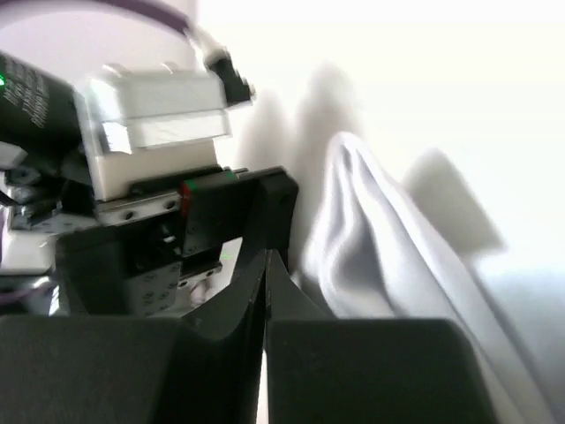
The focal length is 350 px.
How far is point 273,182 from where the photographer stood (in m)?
0.188

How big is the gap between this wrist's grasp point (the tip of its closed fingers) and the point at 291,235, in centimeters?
5.6

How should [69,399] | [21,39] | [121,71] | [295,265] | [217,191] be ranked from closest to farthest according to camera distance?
[69,399], [121,71], [217,191], [295,265], [21,39]

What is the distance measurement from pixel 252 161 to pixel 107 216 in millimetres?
140

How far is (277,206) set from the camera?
0.188 metres

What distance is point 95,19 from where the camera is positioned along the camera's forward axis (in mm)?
671

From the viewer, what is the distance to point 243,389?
0.061 m

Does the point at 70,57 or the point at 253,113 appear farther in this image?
the point at 70,57

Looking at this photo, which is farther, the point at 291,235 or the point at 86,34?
the point at 86,34

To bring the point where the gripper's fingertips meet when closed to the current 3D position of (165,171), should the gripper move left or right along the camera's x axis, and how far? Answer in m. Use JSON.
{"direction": "left", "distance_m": 0.051}

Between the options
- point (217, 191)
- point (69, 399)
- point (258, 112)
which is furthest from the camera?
point (258, 112)

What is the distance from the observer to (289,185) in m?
0.187

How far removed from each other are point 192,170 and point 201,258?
0.260ft

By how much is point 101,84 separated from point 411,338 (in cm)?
12.8

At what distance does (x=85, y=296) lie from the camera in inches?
5.66

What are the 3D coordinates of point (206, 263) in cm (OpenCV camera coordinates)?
(-5.3, 3.2, 23.8)

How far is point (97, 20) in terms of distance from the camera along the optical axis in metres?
0.673

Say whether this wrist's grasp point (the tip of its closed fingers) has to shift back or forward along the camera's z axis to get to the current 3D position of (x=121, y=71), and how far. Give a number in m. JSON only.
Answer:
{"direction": "back", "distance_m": 0.036}

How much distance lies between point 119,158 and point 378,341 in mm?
146

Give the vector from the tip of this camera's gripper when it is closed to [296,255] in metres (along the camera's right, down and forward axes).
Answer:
(0.014, 0.005, 0.049)

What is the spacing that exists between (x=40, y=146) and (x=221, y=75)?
11.4 centimetres

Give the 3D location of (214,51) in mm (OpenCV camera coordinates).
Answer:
(-26, -64, 132)

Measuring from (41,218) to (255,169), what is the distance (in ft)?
0.504

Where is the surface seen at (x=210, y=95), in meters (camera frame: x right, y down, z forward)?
(-0.026, -0.045, 0.127)

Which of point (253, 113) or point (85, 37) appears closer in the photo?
point (253, 113)

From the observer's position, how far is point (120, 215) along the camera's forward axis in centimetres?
15.5

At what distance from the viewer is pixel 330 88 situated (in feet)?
0.515
